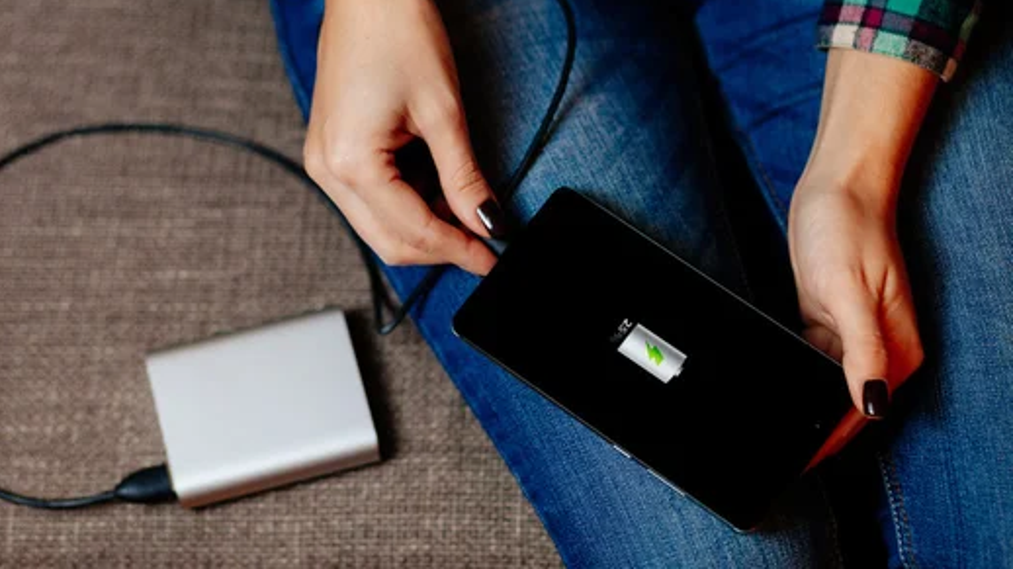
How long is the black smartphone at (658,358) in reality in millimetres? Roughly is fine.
140
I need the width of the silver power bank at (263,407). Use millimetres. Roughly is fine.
68
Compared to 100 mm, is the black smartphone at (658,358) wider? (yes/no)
no
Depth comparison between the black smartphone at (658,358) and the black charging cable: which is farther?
black charging cable
